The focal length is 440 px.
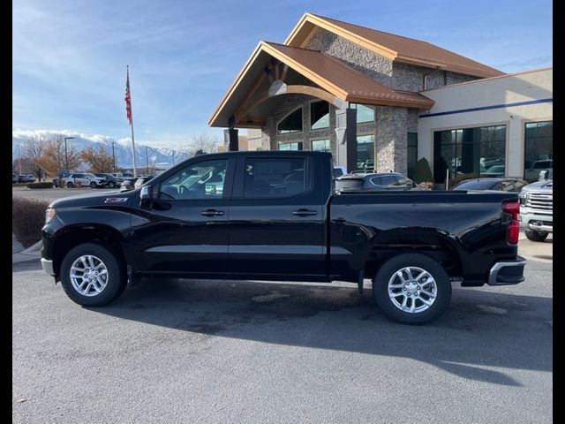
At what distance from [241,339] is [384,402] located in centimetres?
177

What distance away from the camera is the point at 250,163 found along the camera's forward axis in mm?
5551

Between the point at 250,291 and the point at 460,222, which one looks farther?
the point at 250,291

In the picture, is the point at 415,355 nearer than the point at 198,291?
Yes

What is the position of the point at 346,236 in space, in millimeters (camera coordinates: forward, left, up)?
(5152, -748, -284)

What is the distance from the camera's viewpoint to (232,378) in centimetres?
378

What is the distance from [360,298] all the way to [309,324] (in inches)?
53.6

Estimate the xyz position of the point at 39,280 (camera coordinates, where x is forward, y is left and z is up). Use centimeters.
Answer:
(734, 405, -114)

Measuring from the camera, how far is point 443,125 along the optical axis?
21891 millimetres

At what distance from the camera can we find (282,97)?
2720cm

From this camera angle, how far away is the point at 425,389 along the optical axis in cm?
356

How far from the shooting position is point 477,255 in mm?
4973

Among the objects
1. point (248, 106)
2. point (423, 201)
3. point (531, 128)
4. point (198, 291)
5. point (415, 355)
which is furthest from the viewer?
point (248, 106)

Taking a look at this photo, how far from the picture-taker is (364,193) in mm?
5422

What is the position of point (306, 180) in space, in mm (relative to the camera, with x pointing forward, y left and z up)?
(5371, -296, 382)

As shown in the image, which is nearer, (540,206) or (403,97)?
(540,206)

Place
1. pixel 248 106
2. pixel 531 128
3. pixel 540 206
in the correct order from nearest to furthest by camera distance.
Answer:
1. pixel 540 206
2. pixel 531 128
3. pixel 248 106

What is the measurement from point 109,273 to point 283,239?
2318mm

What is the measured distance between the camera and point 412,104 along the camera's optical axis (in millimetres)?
21250

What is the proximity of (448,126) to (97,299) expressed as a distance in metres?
19.9

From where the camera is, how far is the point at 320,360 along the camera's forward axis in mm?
4117

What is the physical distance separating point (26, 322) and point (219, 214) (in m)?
2.60

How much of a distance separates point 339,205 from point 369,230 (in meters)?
0.46
